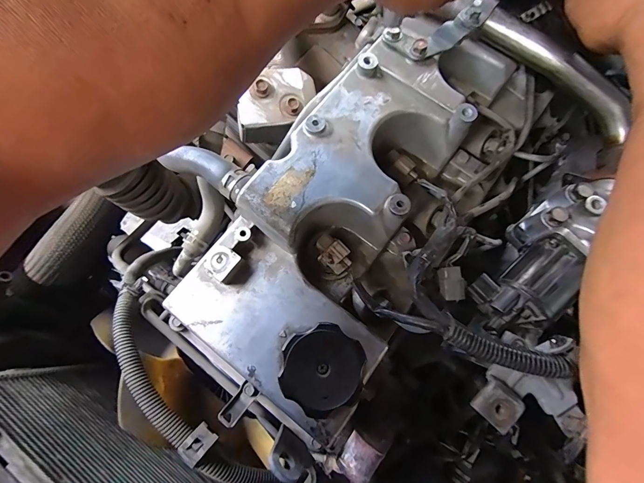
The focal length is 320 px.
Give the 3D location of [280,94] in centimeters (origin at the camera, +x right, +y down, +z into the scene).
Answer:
(-4.1, -14.4, 31.5)

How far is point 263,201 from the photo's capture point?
261mm

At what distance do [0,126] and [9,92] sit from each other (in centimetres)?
1.3

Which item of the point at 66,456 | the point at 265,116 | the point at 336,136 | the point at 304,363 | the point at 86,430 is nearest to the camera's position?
the point at 304,363

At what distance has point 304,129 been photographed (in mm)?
278

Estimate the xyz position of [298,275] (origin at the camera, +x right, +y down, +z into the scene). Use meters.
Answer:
(-0.021, 0.030, 0.285)

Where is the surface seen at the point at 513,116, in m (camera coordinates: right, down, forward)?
(0.226, -0.147, 0.380)

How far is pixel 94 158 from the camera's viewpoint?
5.64 inches

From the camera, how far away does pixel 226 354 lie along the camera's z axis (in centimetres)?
26.7

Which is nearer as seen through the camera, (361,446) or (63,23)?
(63,23)

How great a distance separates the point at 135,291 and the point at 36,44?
0.961 ft

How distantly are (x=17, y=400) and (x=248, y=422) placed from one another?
28.6 centimetres

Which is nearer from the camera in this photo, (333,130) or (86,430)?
(333,130)

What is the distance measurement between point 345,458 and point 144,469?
31.8 centimetres

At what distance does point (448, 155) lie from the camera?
31.0 cm

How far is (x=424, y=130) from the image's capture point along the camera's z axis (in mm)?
305

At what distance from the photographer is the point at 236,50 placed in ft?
0.51

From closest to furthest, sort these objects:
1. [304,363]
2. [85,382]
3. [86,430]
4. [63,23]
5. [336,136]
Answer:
1. [63,23]
2. [304,363]
3. [336,136]
4. [86,430]
5. [85,382]

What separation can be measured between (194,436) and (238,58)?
12.04 inches

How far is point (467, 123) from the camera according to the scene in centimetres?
27.6

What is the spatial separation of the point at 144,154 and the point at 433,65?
26.5 centimetres

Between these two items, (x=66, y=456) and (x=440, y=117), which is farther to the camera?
(x=66, y=456)

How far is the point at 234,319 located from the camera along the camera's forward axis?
0.27 m
